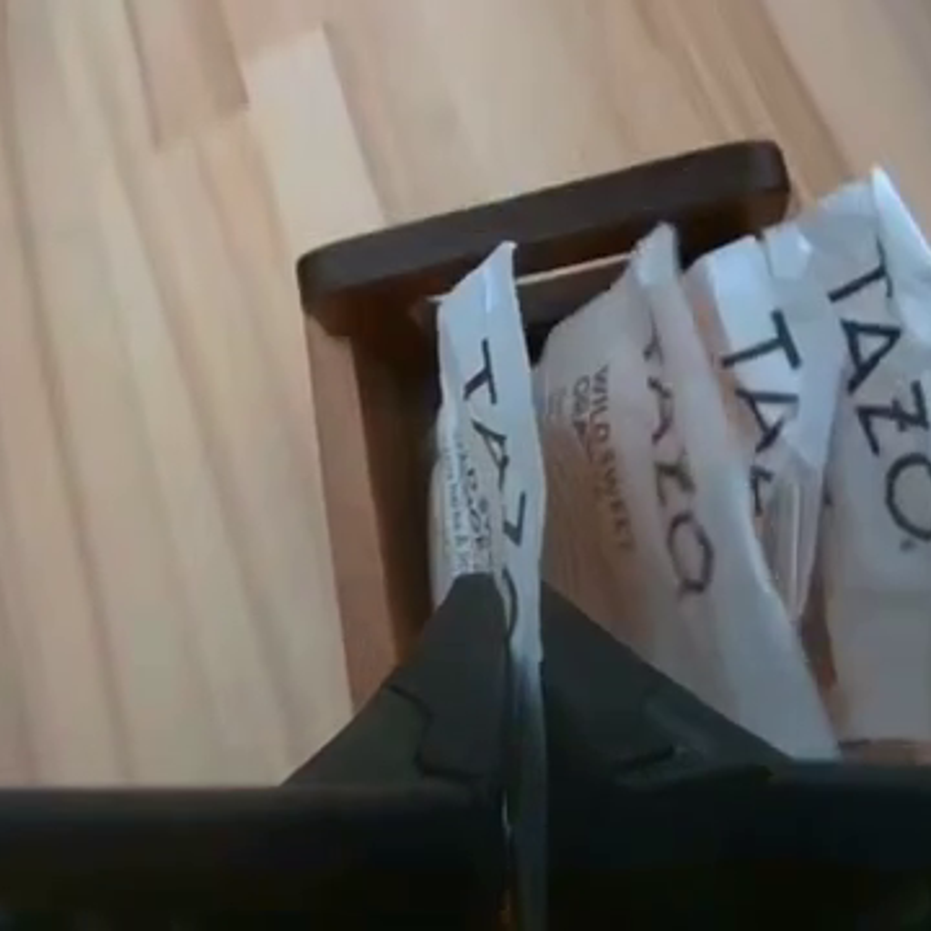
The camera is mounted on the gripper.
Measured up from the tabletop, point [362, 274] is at 6.1 cm.
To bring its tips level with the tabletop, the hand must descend 6.4 cm.
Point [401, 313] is 5.3 cm above the tabletop.
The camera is 17.4 cm above the tabletop.
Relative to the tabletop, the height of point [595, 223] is 6.3 cm.
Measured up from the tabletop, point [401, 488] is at 4.2 cm.
